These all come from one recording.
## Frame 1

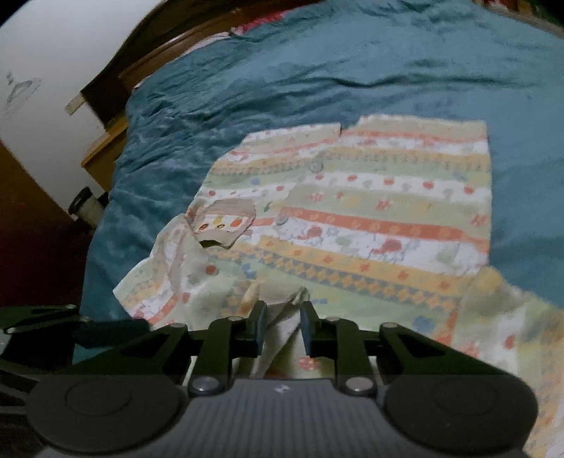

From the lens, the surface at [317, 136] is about 30.4 centimetres away.
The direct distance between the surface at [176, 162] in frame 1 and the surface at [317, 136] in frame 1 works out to 29.8 centimetres.
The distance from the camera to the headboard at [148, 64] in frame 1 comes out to 123.6 centimetres.
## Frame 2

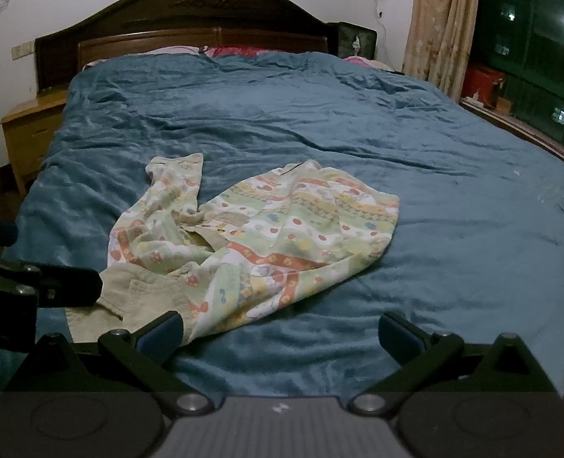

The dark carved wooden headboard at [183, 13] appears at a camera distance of 149.2 centimetres.
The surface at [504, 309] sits 26.2 centimetres from the camera.
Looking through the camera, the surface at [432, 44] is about 178.2 centimetres away.
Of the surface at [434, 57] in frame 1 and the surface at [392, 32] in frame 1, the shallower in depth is the surface at [434, 57] in frame 1.
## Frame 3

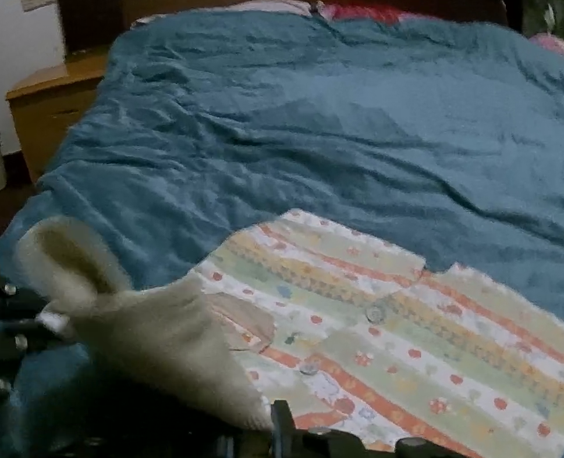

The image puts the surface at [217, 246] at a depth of 42.8 centimetres.
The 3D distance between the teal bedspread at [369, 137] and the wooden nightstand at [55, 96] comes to 134.5 centimetres.
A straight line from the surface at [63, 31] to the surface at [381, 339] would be 197.5 centimetres long.
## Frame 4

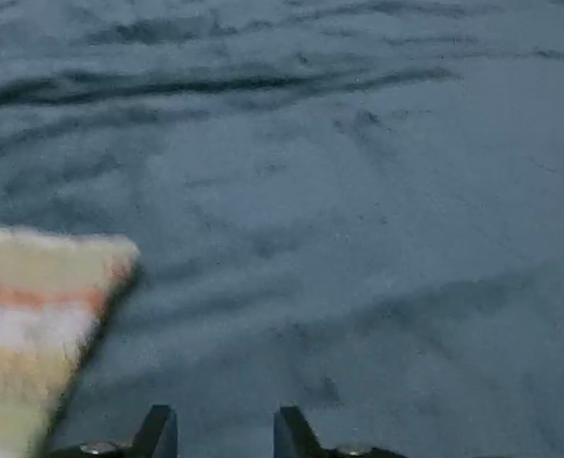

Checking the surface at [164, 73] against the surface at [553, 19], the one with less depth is the surface at [164, 73].
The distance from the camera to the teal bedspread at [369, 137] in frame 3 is 65.1 centimetres.
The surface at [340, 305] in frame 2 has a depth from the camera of 26.2 centimetres.
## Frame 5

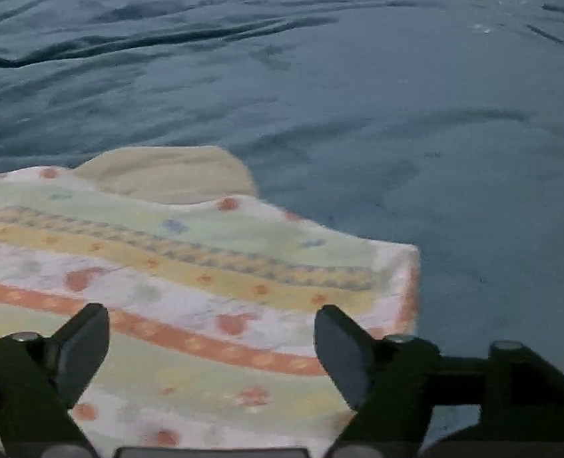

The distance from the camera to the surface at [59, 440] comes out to 5.9 centimetres.
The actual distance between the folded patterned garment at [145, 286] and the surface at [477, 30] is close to 50.1 centimetres.
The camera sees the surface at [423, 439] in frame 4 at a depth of 20.6 centimetres.
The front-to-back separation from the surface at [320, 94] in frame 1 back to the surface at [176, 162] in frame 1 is 7.8 centimetres.
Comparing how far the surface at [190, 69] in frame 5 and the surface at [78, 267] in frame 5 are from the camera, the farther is the surface at [190, 69] in frame 5.
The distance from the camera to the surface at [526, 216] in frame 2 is 44.2 centimetres.
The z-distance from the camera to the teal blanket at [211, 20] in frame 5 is 51.9 centimetres.
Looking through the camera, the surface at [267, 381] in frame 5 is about 20.9 centimetres away.
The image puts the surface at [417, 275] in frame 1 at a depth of 14.7 centimetres.
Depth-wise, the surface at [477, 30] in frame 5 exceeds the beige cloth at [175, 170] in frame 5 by 23.3 centimetres.
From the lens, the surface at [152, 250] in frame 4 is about 27.7 centimetres away.
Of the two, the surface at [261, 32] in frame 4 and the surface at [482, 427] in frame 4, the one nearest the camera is the surface at [482, 427] in frame 4.
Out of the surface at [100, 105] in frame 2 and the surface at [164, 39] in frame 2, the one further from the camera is the surface at [164, 39] in frame 2.
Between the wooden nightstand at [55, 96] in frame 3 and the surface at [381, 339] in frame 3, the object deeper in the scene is the wooden nightstand at [55, 96] in frame 3.
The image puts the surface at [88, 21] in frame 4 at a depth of 51.4 centimetres.
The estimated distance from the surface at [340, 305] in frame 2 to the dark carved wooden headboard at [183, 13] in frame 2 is 202.0 centimetres.
